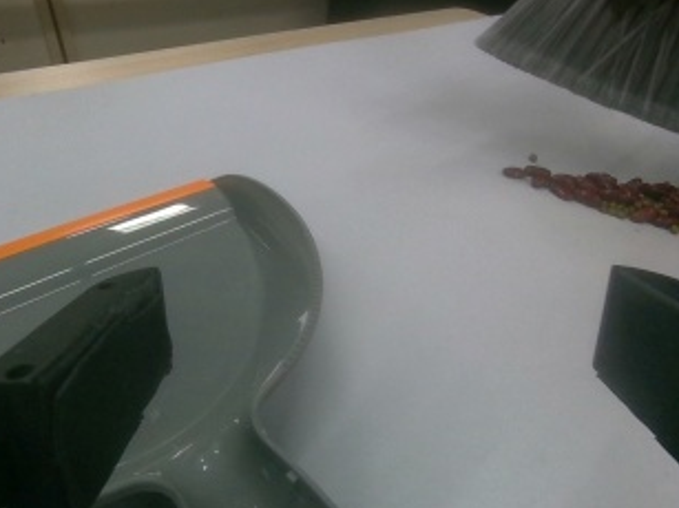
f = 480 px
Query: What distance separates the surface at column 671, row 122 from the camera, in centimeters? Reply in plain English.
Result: The distance between the lens and the surface at column 671, row 122 is 27.4 cm.
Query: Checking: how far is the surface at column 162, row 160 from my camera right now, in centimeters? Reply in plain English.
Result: Along the camera's viewing axis, the surface at column 162, row 160 is 27.7 cm out.
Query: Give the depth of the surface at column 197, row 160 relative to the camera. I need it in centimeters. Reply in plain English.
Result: The estimated depth of the surface at column 197, row 160 from the camera is 28.2 cm.
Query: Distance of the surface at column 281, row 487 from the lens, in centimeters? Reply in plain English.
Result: Measured from the camera, the surface at column 281, row 487 is 11.9 cm away.
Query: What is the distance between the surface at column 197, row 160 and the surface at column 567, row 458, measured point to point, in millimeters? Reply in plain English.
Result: A straight line from the surface at column 197, row 160 to the surface at column 567, row 458 would be 236 mm long.
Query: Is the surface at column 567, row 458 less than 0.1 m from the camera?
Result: no
